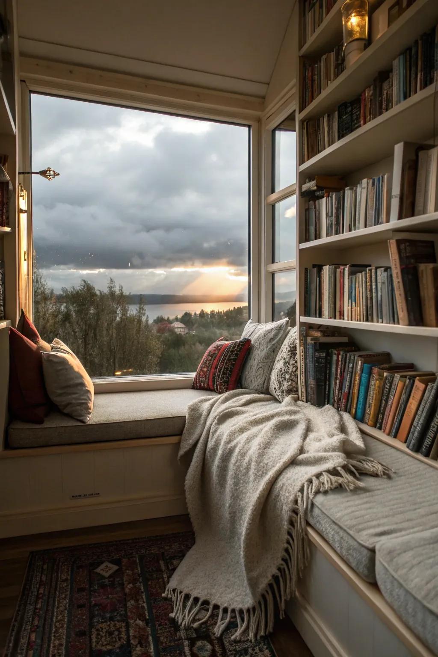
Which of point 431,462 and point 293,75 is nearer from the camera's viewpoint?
point 431,462

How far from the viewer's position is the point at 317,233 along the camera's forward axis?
2.18 m

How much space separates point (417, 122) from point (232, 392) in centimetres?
151

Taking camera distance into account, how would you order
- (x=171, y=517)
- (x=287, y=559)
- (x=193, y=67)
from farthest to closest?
(x=193, y=67), (x=171, y=517), (x=287, y=559)

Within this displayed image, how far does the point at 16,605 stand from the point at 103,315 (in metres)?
1.65

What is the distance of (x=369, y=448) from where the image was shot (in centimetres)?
165

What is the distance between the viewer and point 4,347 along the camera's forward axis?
79.1 inches

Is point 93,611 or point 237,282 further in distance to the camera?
point 237,282

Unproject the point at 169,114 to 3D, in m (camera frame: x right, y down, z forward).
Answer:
(-0.33, -1.43, 2.95)

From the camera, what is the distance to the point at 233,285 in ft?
10.3

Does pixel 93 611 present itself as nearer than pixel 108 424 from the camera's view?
Yes

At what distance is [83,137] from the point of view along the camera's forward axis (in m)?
2.76

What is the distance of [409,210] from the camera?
60.8 inches

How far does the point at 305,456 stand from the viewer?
1.54 meters

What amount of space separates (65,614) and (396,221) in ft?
5.94

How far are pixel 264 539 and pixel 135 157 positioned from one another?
2.40 meters

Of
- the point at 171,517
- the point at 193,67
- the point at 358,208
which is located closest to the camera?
the point at 358,208

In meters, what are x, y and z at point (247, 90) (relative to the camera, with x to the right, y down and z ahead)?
(0.20, -1.61, 2.98)

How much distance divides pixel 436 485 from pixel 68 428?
157 cm

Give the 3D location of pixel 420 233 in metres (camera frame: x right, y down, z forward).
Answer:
(0.73, -0.34, 1.60)

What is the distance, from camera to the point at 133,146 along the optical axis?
9.42 ft

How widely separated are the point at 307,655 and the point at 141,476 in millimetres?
1125

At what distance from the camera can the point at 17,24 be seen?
2.40 meters
